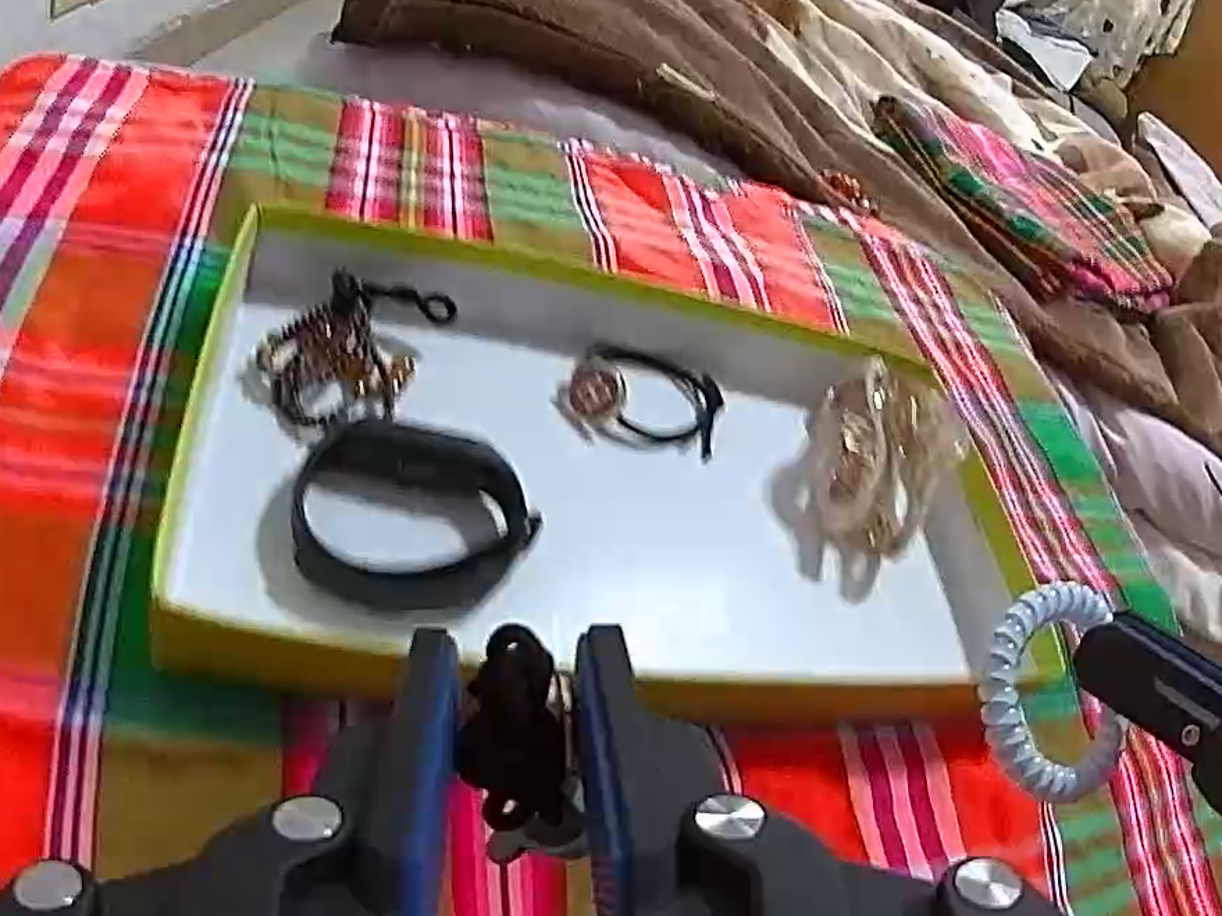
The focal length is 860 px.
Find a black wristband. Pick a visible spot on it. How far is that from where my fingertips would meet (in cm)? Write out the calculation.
Where the fingertips would meet: pixel (509, 655), depth ≈ 13.1 cm
Black wristband: pixel (420, 459), depth ≈ 23.6 cm
Forward = object depth - fingertip depth = 23.6 - 13.1 = 10.5 cm
Right of the fingertips ≈ -2.5 cm
Down from the fingertips ≈ -2.7 cm
Distance = sqrt(forward^2 + right^2 + down^2) = sqrt(10.5^2 + (-2.5)^2 + (-2.7)^2) = 11.1 cm
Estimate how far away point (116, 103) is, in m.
0.321
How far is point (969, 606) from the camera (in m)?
0.283
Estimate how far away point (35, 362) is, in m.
0.229
